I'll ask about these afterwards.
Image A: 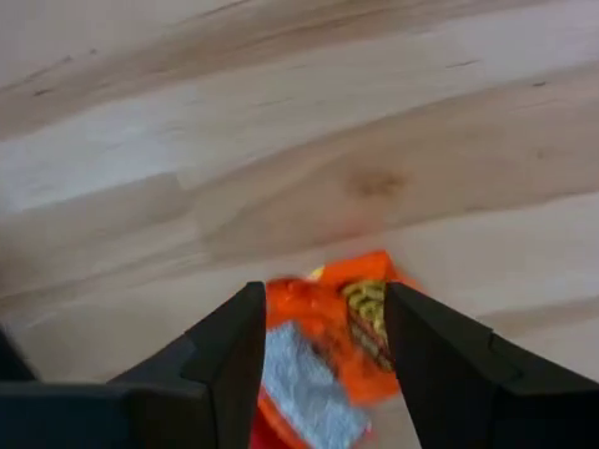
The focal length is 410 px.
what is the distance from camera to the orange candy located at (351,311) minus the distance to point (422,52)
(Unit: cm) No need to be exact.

2 cm

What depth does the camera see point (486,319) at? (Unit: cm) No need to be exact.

17 cm

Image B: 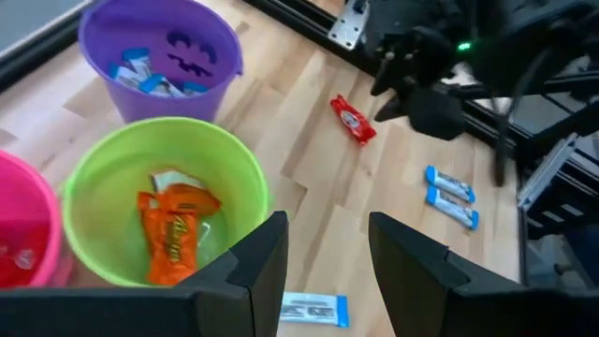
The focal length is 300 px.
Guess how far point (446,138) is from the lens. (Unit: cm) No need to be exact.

30 cm

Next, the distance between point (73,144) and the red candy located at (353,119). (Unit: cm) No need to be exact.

37 cm

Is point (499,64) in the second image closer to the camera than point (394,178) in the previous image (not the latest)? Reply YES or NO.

NO

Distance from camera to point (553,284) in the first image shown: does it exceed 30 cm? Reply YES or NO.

NO

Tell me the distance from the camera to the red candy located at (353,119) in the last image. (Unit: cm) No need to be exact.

47 cm

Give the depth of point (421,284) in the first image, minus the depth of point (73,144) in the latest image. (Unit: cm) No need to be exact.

-18 cm

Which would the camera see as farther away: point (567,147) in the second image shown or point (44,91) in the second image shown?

Point (567,147) in the second image shown

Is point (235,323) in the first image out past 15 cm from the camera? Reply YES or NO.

NO

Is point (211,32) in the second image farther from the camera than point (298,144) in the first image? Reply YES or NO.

YES

